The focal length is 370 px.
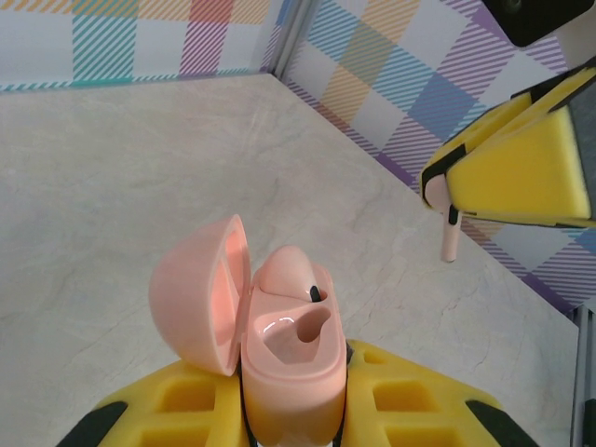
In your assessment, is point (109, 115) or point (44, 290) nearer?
point (44, 290)

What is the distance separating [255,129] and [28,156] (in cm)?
30.8

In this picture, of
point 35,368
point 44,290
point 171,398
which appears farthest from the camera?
point 44,290

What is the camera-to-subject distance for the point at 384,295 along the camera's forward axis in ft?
1.436

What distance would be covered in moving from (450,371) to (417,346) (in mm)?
43

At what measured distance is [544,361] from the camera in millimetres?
471

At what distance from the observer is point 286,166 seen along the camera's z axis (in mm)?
544

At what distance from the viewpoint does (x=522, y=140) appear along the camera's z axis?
0.369ft

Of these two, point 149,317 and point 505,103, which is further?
point 149,317

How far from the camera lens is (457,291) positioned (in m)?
0.500

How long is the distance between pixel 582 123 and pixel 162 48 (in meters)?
0.597

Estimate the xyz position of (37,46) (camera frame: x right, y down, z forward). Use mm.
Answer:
(-308, -216, 437)

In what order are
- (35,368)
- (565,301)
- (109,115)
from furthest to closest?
(565,301) → (109,115) → (35,368)

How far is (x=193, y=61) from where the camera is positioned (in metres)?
0.632

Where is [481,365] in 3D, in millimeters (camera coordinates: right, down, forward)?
(220, 164, 422)

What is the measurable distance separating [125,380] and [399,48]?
2.173 feet

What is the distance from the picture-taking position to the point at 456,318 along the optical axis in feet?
1.515

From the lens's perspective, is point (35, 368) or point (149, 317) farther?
point (149, 317)

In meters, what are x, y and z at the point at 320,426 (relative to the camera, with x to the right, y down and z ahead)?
(0.005, 0.036, 0.065)

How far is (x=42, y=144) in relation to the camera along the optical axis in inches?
15.26

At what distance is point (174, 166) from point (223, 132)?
0.397ft

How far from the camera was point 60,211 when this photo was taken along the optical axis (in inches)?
13.45

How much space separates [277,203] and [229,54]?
37.2 centimetres
